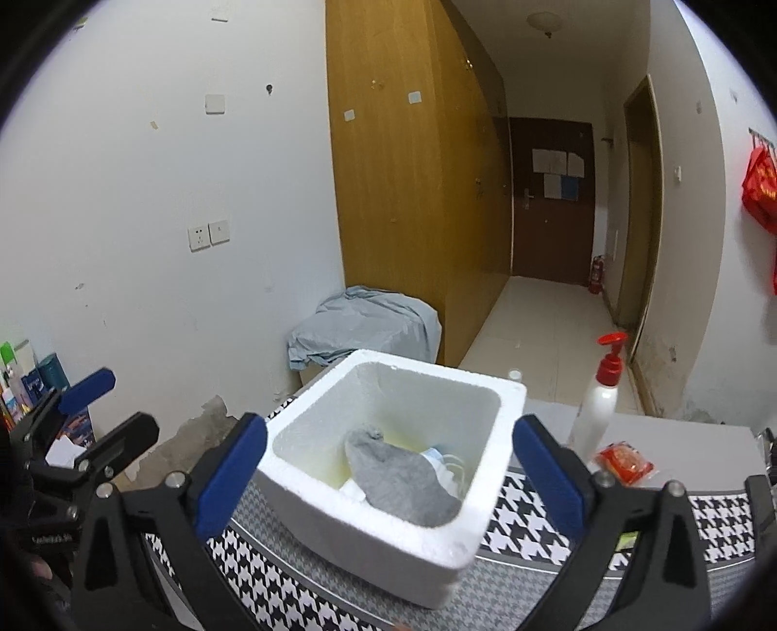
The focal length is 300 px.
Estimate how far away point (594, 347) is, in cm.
191.6
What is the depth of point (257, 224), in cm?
109.3
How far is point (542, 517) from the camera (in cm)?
26.1
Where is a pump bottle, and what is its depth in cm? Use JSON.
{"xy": [595, 413], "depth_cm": 24.2}
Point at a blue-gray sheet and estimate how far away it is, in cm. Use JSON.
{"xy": [364, 330], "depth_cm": 127.2}
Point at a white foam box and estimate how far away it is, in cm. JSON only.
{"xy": [383, 514], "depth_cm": 14.6}
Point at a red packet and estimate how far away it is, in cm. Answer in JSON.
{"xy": [626, 463], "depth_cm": 26.9}
